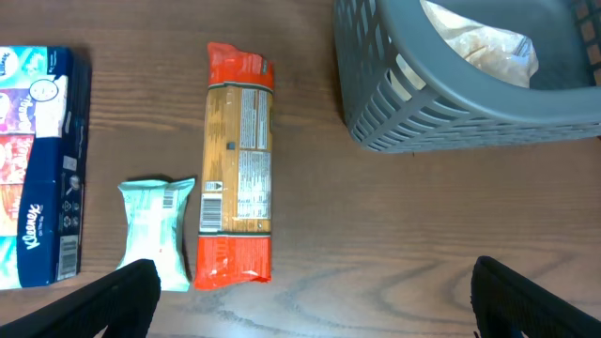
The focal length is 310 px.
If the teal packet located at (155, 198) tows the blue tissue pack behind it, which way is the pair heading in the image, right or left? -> Right.
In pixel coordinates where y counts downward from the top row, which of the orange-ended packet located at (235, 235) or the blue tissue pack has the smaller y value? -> The blue tissue pack.
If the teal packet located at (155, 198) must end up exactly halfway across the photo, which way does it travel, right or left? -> Right.
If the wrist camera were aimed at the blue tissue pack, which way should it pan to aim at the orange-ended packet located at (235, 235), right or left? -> Right.
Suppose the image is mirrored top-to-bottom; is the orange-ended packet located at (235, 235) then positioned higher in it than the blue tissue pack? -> Yes.
